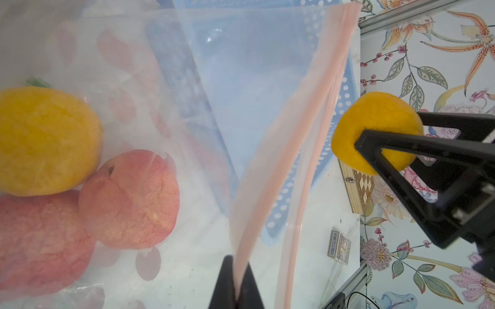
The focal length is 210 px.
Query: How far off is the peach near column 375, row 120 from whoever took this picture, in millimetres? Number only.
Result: 153
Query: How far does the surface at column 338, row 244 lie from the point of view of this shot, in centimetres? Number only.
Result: 52.7
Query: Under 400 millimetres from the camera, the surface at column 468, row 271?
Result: no
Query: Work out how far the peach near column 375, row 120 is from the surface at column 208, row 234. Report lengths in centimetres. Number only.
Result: 21.5
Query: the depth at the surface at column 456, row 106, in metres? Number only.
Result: 0.604
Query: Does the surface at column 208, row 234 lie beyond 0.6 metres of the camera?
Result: no
